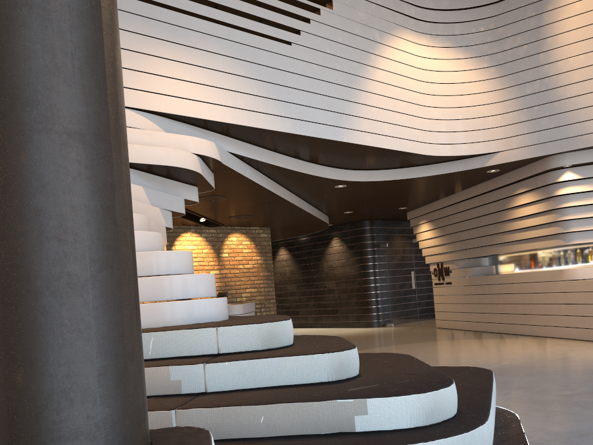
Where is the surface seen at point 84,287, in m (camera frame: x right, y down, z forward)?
(-0.48, 0.15, 1.27)

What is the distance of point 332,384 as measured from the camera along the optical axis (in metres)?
3.06

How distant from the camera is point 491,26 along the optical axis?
872 centimetres

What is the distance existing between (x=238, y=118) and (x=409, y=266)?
838cm

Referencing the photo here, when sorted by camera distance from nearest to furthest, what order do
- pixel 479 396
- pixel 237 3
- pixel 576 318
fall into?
pixel 479 396
pixel 237 3
pixel 576 318

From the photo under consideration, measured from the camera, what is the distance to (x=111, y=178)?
1374 millimetres

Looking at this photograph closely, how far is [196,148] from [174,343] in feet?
9.54

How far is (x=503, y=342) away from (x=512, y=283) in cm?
193

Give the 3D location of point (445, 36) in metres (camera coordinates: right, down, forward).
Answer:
(2.20, -2.73, 8.78)

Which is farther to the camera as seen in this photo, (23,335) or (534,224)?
(534,224)

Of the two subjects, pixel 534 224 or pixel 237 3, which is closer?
pixel 237 3

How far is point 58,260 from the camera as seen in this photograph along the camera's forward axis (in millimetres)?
1253

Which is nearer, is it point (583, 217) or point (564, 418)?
point (564, 418)

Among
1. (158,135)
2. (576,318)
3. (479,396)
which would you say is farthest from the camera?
(576,318)

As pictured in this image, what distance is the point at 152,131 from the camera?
18.0 ft

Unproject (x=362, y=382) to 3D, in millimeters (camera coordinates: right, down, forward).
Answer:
(361, 873, 3034)

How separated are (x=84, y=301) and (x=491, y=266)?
418 inches

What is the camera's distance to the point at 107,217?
1342mm

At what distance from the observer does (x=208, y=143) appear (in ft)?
19.6

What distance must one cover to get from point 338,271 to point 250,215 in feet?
16.1

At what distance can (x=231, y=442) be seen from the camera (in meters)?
2.65

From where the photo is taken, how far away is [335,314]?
1490 cm

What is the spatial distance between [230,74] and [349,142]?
183 centimetres
